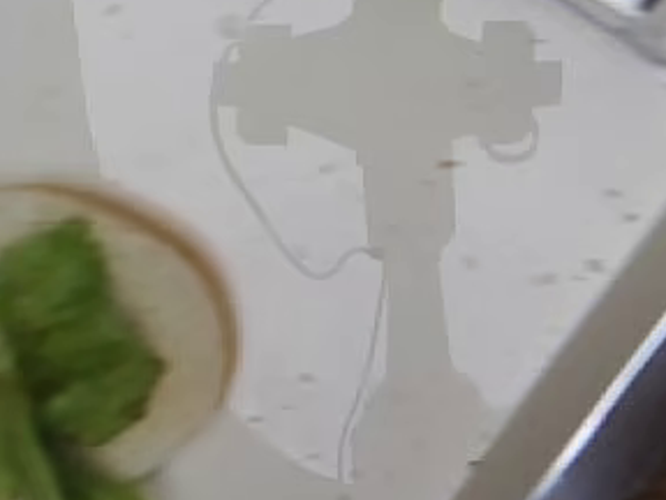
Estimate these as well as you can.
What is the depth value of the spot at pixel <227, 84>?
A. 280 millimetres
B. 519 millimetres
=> A
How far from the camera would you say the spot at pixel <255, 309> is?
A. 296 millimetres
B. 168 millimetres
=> A
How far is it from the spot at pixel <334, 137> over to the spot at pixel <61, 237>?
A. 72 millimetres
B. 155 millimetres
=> A
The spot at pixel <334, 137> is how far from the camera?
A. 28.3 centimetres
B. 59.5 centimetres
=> A
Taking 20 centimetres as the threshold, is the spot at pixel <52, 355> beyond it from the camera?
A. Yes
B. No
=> A
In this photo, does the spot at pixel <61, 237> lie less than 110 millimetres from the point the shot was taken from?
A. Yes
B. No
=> B
